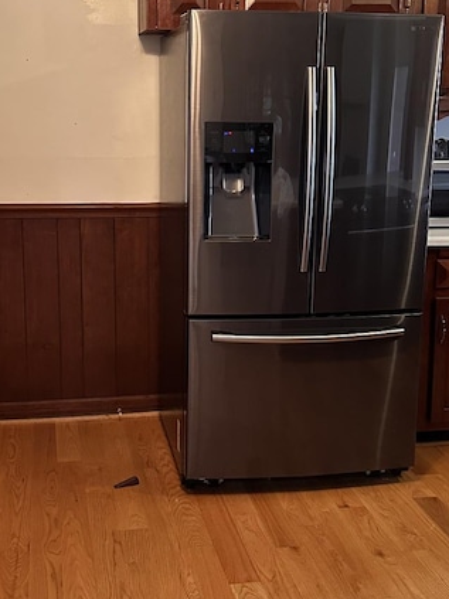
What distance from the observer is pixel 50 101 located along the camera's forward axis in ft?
12.0

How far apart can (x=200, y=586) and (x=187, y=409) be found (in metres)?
0.71

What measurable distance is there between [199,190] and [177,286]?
47 cm

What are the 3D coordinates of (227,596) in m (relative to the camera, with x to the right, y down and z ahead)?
(0.01, 0.88, 2.54)

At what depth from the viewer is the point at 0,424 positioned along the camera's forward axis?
3.86 metres

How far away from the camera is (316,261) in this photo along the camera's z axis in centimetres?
305

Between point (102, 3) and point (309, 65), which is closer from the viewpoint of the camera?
point (309, 65)

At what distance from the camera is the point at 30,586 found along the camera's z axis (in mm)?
2568

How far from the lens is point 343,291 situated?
3119 mm

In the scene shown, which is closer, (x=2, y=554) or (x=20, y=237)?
(x=2, y=554)

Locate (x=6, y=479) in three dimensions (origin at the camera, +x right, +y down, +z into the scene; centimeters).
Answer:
(-85, 70, 330)

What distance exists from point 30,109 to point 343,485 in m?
2.06

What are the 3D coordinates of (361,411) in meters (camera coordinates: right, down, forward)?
(0.52, 0.42, 3.25)

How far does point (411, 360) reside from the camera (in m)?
3.27

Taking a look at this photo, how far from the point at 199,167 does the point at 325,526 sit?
1327 mm

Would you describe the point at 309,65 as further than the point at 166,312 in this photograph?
No

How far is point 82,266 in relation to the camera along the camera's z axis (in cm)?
383

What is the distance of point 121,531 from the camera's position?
9.54 ft

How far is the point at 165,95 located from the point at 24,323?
47.8 inches

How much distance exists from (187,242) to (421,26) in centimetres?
114

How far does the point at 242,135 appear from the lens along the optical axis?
294cm
